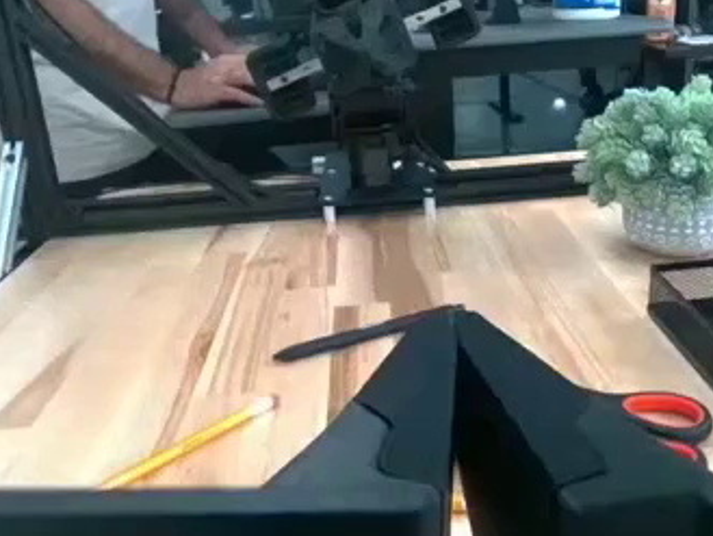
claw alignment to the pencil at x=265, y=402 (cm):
left: 8.8, then down: 19.9
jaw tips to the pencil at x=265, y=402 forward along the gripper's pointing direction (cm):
26.3
